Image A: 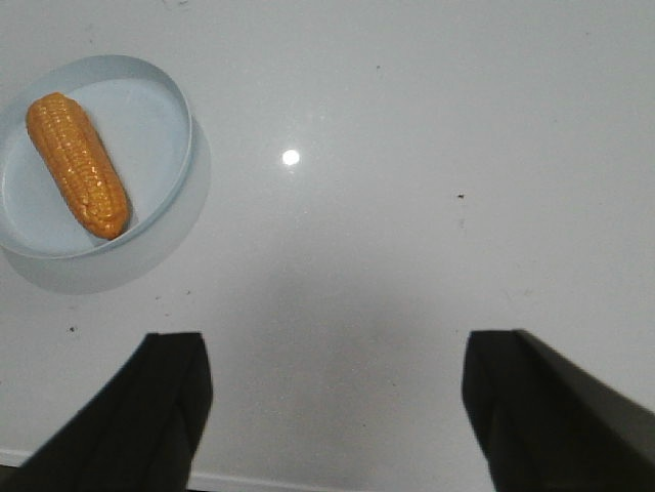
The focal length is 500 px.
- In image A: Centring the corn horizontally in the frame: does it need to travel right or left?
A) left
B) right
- B)
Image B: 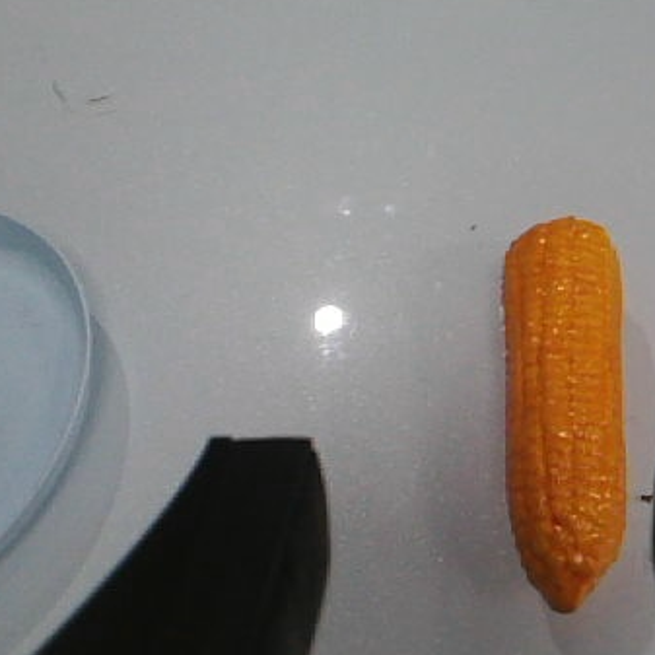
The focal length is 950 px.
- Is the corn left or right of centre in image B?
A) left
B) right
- B)
